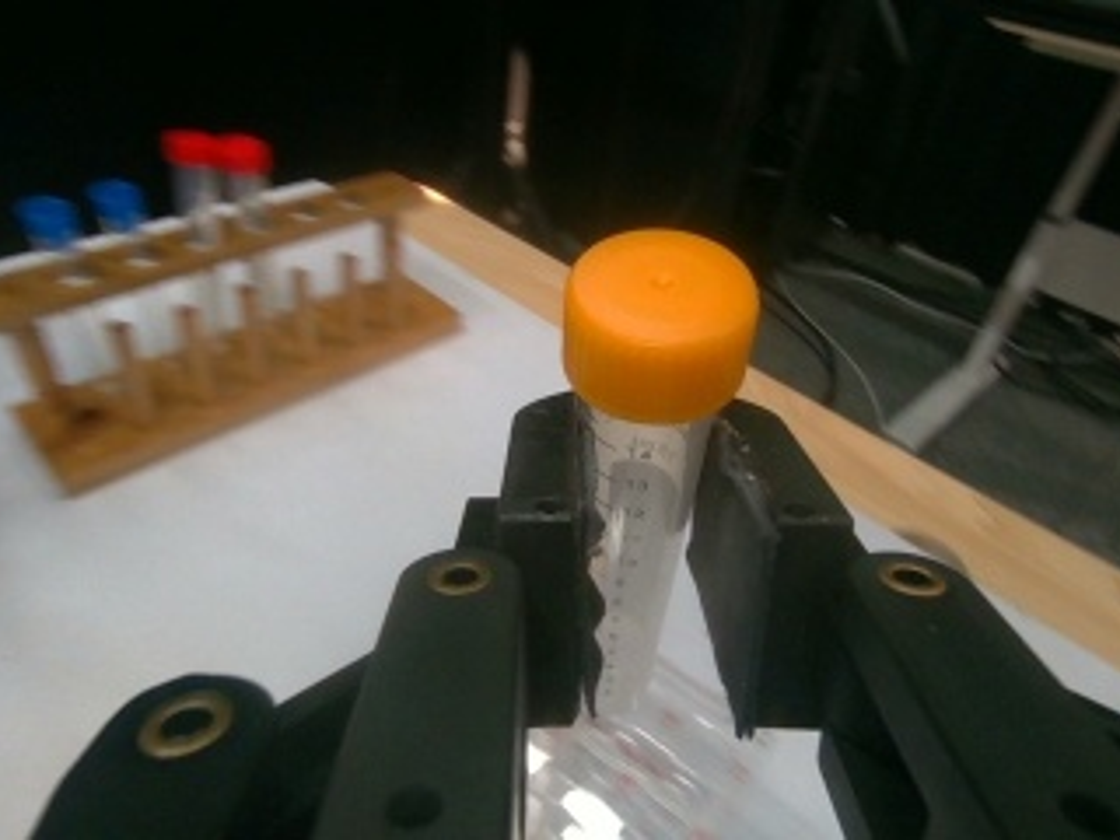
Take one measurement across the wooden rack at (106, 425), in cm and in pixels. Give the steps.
Physical span: about 21.0 cm
Edge pixels: (33, 384), (398, 232)
Span in the image = sqrt((398 - 33)^2 + (384 - 232)^2) = 395 px
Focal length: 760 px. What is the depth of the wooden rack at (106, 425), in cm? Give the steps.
Distance from the camera = focal length * physical span / span in the image = 760 * 21.0 / 395 = 40.4 cm
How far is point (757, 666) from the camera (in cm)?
7.9
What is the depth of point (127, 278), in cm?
35.7
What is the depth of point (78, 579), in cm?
32.4
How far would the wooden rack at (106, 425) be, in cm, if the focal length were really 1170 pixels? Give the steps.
Distance from the camera = focal length * physical span / span in the image = 1170 * 21.0 / 395 = 62.2 cm
